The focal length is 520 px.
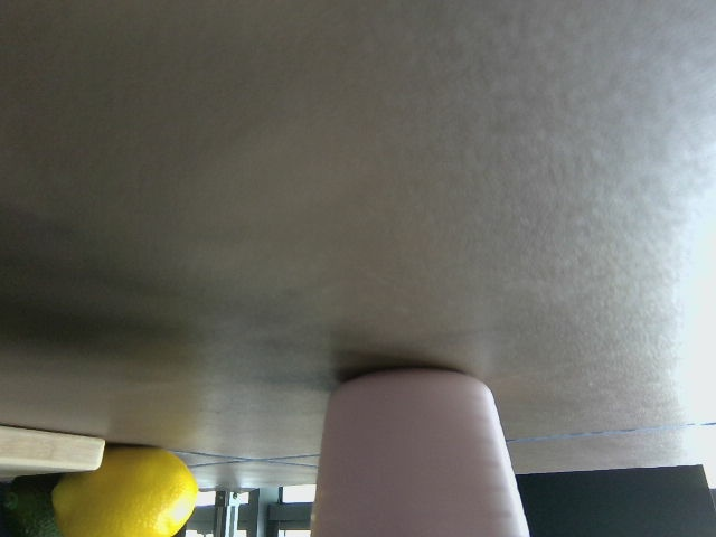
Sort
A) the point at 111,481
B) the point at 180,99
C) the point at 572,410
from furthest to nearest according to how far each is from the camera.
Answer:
the point at 111,481 > the point at 572,410 > the point at 180,99

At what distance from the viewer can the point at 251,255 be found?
9.3 centimetres

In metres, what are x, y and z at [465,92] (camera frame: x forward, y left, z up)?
(0.058, -0.012, 0.019)

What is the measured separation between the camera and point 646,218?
0.084 m

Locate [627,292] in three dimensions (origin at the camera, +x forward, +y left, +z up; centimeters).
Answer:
(11.3, -5.8, -0.6)

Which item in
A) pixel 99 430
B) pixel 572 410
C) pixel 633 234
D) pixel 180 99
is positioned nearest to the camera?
pixel 180 99

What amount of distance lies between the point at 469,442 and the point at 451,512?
22mm

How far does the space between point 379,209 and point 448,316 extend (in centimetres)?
5.2

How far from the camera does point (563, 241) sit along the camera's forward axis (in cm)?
9.0

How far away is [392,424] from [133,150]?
111mm

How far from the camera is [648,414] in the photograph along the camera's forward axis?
0.875 feet

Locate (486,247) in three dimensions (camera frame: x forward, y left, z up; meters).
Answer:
(0.092, -0.023, 0.003)

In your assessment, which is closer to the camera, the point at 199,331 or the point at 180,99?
the point at 180,99

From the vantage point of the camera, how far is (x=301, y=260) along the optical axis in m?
0.095

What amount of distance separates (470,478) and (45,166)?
125 mm

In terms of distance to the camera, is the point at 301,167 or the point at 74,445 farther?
the point at 74,445

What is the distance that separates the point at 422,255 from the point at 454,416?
0.076 meters

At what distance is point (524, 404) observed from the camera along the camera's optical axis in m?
0.232

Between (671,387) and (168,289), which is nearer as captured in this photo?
(168,289)

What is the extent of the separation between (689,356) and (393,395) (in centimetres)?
9.4

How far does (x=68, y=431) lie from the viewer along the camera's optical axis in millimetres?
274

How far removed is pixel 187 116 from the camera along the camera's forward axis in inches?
2.37

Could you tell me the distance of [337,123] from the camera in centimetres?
6.2
